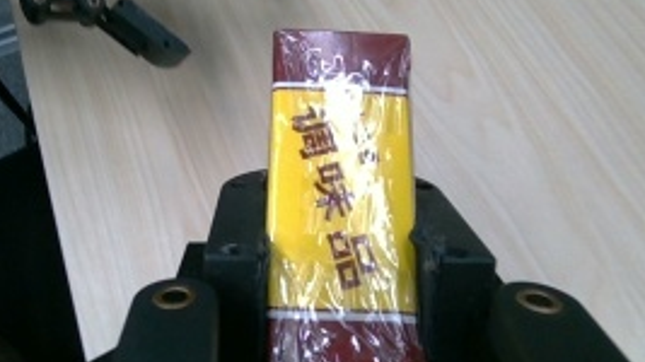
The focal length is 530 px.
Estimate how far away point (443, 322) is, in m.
0.075
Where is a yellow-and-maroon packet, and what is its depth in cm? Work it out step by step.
Pixel: (346, 351)
Edge pixels: (266, 221), (414, 219)
Apparent size = √((414 − 266)² + (221 − 219)²) = 148 px
True size ≈ 2.3 cm
Depth = focal length × true size / apparent size = 530 × 2.3 / 148 = 8.2 cm
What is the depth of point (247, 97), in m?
0.323
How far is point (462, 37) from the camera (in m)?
0.326
